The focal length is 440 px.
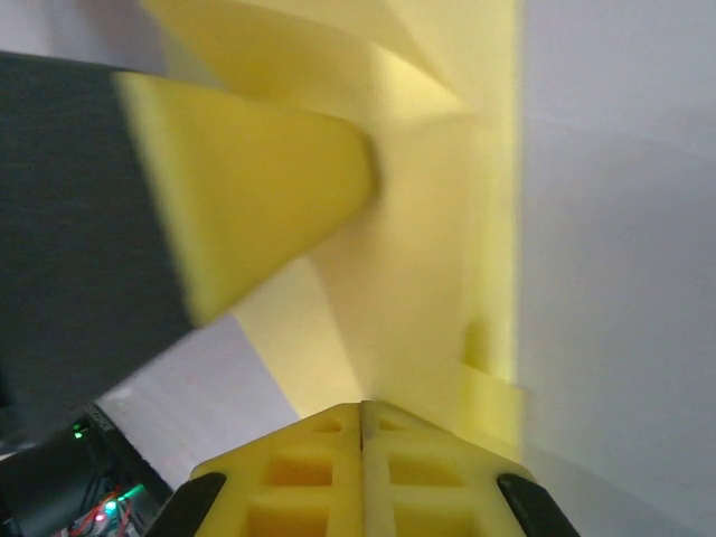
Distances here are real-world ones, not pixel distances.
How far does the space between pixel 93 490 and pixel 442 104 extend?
0.348m

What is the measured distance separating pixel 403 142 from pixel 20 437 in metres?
0.076

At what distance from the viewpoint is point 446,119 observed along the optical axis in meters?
0.070

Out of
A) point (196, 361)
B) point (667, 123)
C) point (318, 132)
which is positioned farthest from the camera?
point (196, 361)

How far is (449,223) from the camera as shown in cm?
7.7

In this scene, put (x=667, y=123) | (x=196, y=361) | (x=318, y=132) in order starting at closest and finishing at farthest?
1. (x=667, y=123)
2. (x=318, y=132)
3. (x=196, y=361)

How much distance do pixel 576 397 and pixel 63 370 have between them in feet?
0.261

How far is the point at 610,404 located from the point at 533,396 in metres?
0.012

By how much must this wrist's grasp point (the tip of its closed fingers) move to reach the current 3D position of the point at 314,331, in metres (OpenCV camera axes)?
(-0.012, -0.017, 0.020)

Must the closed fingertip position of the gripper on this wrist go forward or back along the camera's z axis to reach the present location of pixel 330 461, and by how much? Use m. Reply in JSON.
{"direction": "back", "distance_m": 0.024}

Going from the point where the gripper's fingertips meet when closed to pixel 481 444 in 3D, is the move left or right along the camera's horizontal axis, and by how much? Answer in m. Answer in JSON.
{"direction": "right", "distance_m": 0.024}

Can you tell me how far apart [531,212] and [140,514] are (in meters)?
0.364

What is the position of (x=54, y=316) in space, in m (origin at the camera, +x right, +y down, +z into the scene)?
(-0.042, 0.007, 0.061)

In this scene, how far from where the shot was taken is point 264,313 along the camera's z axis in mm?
127

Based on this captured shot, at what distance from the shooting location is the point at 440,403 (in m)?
0.092

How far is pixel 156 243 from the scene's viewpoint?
0.060 metres

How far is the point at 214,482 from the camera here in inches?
2.43

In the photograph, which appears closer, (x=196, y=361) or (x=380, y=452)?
(x=380, y=452)

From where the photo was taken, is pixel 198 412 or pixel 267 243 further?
pixel 198 412

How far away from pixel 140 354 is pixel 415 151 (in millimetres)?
54

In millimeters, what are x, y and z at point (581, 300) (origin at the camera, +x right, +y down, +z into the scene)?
(34, 5, 66)

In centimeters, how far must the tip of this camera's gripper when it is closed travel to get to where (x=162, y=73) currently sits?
10.7

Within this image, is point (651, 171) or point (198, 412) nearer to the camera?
point (651, 171)

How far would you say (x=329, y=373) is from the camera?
11.5 centimetres

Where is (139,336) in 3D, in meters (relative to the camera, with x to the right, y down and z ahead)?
(-0.031, 0.010, 0.062)

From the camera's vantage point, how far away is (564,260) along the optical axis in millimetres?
66

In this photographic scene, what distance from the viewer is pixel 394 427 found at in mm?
81
